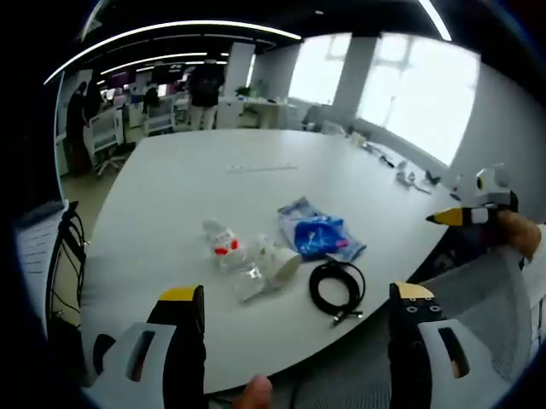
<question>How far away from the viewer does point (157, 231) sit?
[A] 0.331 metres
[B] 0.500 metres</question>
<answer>[A] 0.331 metres</answer>
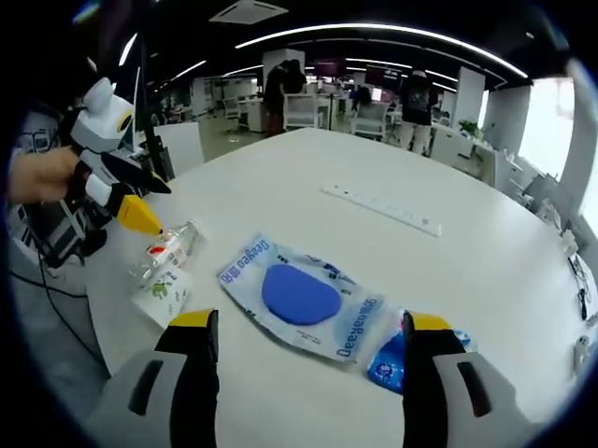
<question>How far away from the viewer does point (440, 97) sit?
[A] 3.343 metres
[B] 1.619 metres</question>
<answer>[A] 3.343 metres</answer>
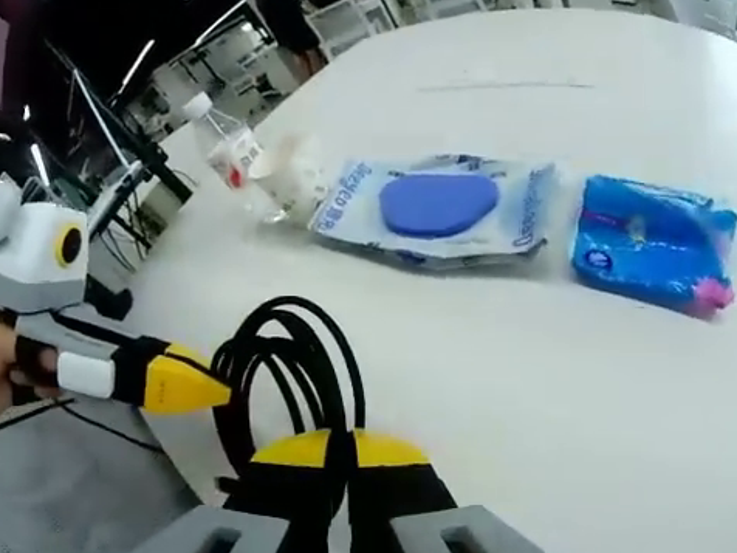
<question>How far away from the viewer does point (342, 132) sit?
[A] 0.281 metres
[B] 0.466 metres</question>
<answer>[B] 0.466 metres</answer>
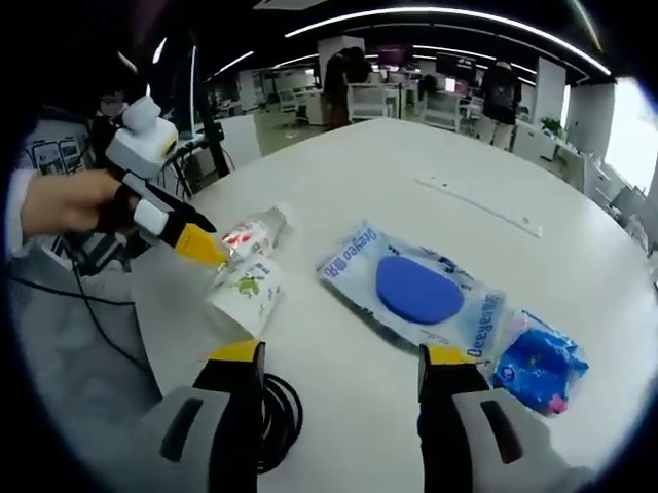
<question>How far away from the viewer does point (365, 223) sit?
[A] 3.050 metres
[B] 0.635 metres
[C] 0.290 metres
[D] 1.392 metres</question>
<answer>[C] 0.290 metres</answer>
